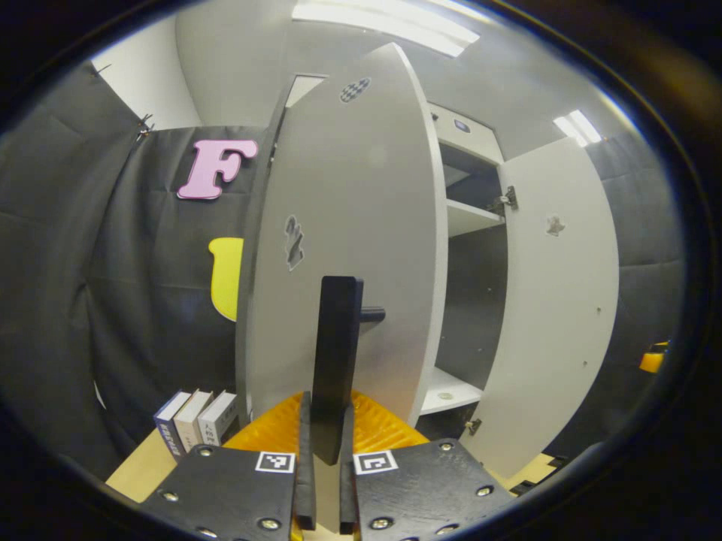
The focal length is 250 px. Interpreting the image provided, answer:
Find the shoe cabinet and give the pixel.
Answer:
(470, 225)

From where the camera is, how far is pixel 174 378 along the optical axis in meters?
0.547

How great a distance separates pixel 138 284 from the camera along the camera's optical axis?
1.663 feet

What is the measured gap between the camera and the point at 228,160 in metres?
0.660

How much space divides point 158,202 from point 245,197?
312 millimetres

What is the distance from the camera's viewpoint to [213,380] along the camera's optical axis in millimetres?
613

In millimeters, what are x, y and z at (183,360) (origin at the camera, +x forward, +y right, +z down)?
(570, -558, 336)

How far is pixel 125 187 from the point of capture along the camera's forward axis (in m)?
0.478

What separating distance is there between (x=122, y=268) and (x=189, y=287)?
26.3 centimetres

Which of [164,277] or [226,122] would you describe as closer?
[164,277]

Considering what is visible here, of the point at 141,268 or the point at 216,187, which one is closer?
the point at 141,268

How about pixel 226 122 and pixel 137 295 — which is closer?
pixel 137 295

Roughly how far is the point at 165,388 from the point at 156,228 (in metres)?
0.633

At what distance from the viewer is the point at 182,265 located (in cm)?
58.8

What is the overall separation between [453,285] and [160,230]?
83.6cm

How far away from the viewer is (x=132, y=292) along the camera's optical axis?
0.494 meters

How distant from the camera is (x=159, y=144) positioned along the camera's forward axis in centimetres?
53.9

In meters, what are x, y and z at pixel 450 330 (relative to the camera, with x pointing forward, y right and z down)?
(0.450, 0.185, 0.136)
